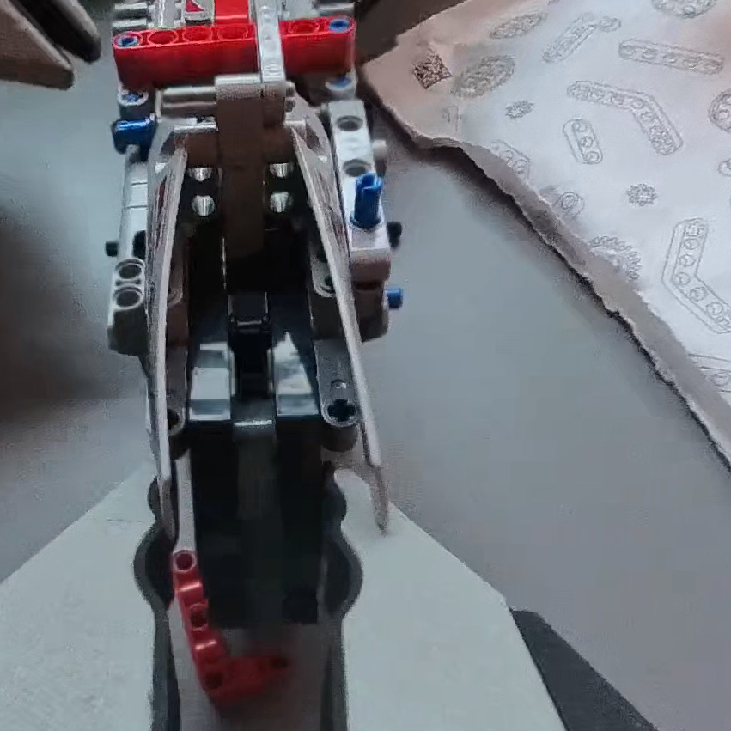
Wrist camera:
**Question:** How far away from the viewer does the spot at pixel <635, 730> sit? (Unit: cm) Roughly is fine. Number only.
**Answer:** 8

**Question:** How far away from the viewer does the spot at pixel <541, 9> sit? (Unit: cm) Roughly is fine. Number only.
**Answer:** 30

**Question:** How far away from the viewer does the spot at pixel <130, 320> sit? (Unit: cm) Roughly is fine. Number only.
**Answer:** 13

**Question:** How far away from the viewer does the spot at pixel <107, 476> sit? (Unit: cm) Roughly is fine. Number only.
**Answer:** 19

**Question:** How far away from the viewer does the spot at pixel <481, 123> sit? (Unit: cm) Roughly is fine. Number only.
**Answer:** 26

**Question:** How far away from the viewer does the spot at pixel <216, 251> sit? (Unit: cm) Roughly is fine. Number only.
**Answer:** 15

**Question:** Along the viewing direction, how far away is the spot at pixel <617, 615>? (Unit: cm) Roughly is fine. Number only.
**Answer:** 17

